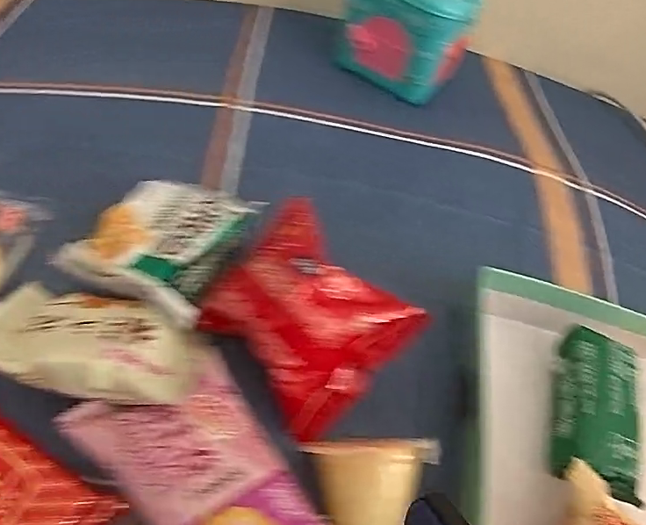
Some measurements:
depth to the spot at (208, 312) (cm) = 20.7
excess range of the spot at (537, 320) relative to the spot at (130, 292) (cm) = 5.4
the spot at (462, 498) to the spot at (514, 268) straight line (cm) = 13.2
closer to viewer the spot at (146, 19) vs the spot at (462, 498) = spot at (462, 498)
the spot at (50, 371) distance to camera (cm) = 15.9
